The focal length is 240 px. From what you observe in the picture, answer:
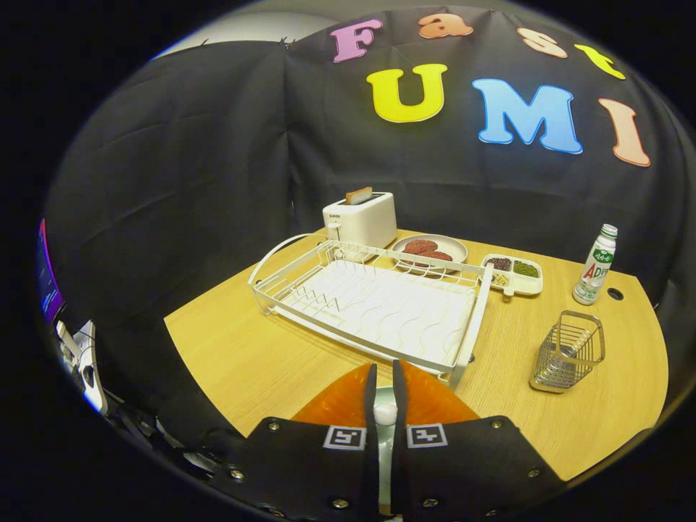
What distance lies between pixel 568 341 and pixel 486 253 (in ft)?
1.269

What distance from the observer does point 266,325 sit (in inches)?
17.20

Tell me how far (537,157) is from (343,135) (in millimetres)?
706

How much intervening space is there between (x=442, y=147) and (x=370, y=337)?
69.6cm

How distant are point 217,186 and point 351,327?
81.9 centimetres

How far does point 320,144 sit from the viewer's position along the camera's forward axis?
888mm

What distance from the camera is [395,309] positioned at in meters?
0.414

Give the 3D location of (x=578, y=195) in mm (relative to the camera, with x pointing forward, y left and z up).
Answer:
(440, -692, 253)

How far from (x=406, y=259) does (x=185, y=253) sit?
838 millimetres

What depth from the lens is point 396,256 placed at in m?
0.500

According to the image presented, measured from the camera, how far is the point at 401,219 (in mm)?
861

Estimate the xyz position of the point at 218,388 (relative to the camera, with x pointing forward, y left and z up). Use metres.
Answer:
(0.285, 0.220, -0.225)

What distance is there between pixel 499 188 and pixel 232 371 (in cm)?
87.2

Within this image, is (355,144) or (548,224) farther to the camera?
(355,144)

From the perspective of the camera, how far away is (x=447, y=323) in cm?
34.8

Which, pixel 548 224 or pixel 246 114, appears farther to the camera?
pixel 246 114

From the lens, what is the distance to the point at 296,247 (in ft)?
2.840

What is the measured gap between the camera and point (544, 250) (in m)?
0.592

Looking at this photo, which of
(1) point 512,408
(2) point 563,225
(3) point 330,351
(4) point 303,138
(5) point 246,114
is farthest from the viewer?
(4) point 303,138

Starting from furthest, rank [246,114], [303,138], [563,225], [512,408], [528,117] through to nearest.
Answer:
[303,138] → [246,114] → [563,225] → [528,117] → [512,408]

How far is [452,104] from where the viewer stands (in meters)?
0.555

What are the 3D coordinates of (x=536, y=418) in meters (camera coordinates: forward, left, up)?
(0.153, -0.219, -0.225)

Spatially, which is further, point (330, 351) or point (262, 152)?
point (262, 152)
